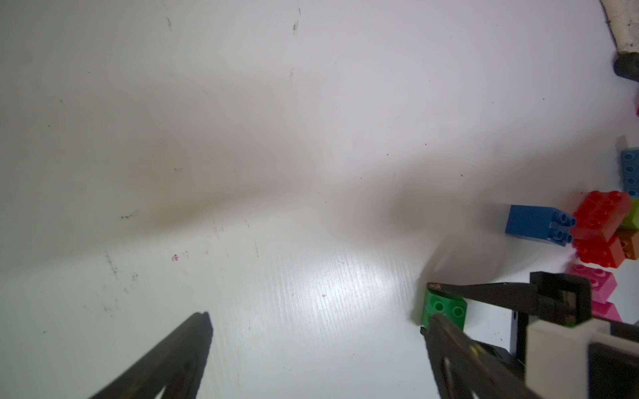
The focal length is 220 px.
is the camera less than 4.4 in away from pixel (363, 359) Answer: nope
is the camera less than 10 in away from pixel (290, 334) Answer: yep
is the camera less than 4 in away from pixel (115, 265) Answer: nope
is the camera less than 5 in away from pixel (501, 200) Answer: nope
